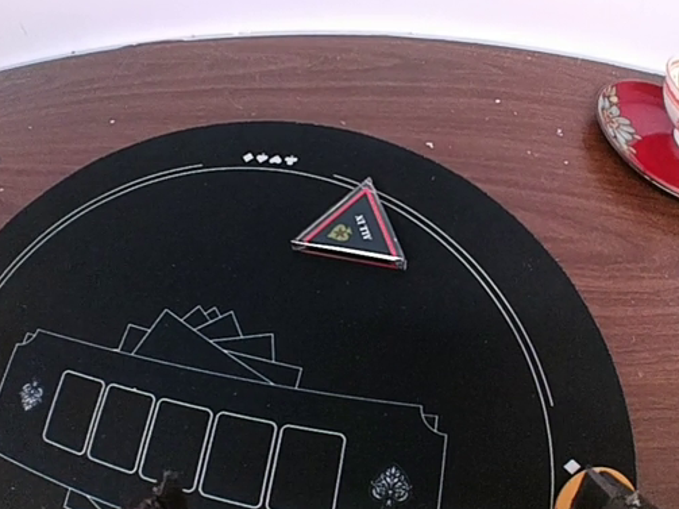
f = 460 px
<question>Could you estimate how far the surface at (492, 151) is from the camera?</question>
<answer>0.323m</answer>
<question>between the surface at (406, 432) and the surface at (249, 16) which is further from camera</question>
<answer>The surface at (249, 16)</answer>
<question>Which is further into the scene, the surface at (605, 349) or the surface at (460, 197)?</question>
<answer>The surface at (460, 197)</answer>
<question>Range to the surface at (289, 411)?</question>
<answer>0.225m</answer>
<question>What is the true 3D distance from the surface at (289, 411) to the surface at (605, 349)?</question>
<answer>0.181m</answer>
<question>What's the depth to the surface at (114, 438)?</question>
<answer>0.219m</answer>
